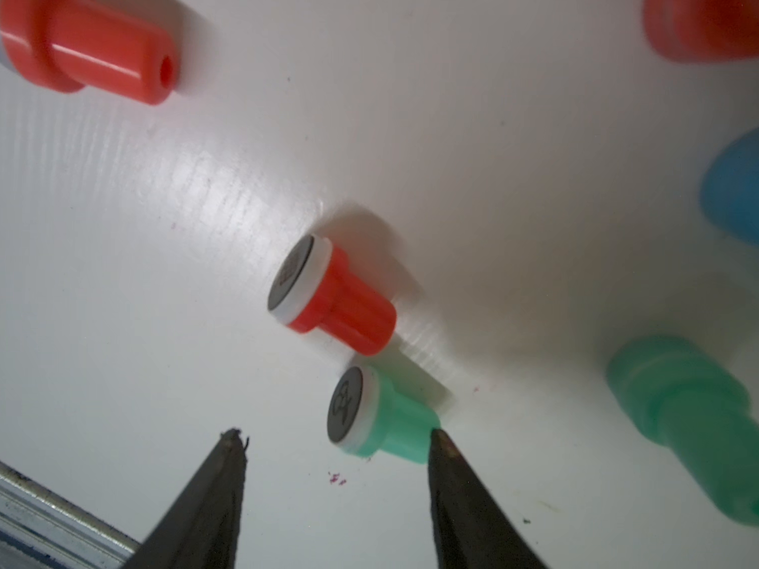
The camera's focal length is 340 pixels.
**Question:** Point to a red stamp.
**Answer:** (333,299)

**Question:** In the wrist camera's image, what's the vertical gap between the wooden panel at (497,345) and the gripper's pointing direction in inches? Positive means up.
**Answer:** No wooden panel in view

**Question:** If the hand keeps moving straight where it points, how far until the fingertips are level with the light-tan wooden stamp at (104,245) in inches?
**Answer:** Can't see any light-tan wooden stamp

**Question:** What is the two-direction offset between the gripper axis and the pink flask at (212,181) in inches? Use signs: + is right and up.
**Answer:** Pink flask not visible

